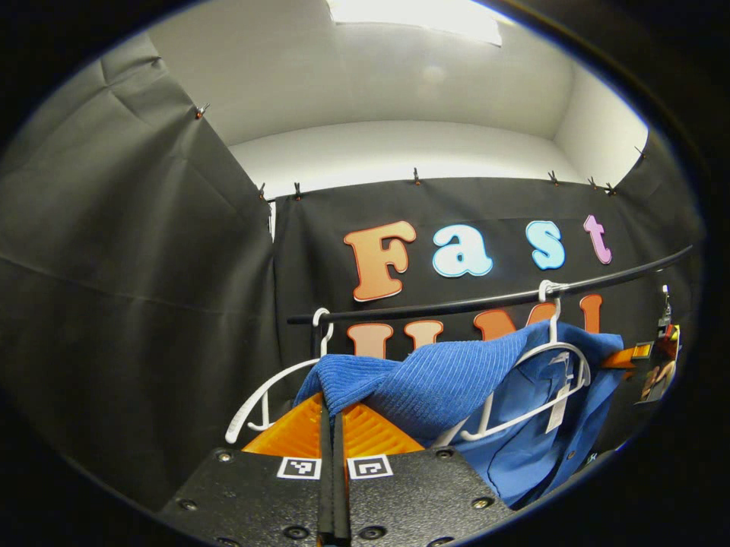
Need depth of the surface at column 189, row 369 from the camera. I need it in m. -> Depth: 0.387 m.
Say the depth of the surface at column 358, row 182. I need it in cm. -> I'd say 109.0 cm.
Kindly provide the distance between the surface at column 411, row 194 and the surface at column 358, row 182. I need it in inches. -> Around 10.5 in, point to point.
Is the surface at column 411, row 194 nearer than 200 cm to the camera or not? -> Yes
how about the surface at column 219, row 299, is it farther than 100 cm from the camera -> No
